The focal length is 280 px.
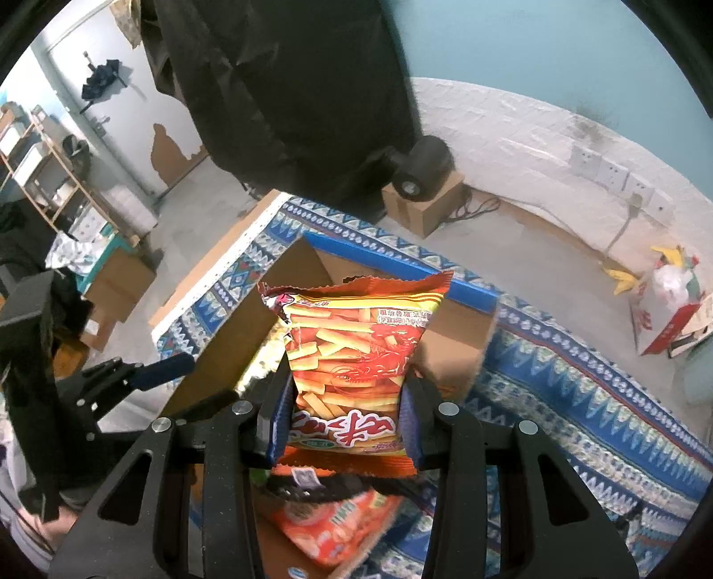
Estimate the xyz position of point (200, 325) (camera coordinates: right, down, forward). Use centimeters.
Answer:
(-24.6, 6.3, 41.9)

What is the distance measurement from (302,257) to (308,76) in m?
0.454

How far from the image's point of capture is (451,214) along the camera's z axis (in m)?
0.849

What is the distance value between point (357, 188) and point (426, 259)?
0.506 m

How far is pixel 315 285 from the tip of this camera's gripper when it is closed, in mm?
225

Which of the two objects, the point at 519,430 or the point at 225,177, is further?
the point at 225,177

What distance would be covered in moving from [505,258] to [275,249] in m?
0.643

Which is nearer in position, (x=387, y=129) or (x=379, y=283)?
(x=379, y=283)

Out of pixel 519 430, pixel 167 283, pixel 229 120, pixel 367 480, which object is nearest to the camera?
pixel 519 430

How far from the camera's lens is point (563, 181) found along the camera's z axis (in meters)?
0.535

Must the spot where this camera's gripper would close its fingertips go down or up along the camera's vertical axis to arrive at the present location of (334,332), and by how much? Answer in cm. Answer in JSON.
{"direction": "up", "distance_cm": 2.2}

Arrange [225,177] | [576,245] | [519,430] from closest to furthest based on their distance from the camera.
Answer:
[519,430] → [576,245] → [225,177]

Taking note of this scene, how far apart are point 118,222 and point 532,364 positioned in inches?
82.91

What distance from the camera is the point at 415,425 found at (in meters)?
0.072

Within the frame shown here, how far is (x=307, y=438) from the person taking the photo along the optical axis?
91 mm

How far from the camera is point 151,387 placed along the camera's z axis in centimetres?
16.5

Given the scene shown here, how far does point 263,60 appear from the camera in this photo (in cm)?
39.0

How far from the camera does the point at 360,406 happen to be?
89mm

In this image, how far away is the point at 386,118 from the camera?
67.7cm

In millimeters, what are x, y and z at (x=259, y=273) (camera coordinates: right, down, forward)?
(-145, -26, 453)

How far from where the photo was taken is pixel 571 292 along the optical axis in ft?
1.913

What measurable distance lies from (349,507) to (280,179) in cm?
68.3

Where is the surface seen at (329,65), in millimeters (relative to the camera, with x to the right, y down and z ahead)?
(-37, -511, 477)

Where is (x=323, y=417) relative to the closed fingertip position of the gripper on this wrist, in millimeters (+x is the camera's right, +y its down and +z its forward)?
(-9, 9, -40)

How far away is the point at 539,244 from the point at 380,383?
0.852m

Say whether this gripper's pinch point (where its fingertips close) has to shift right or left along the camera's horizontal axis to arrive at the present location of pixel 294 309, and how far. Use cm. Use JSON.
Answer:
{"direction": "left", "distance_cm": 1.9}
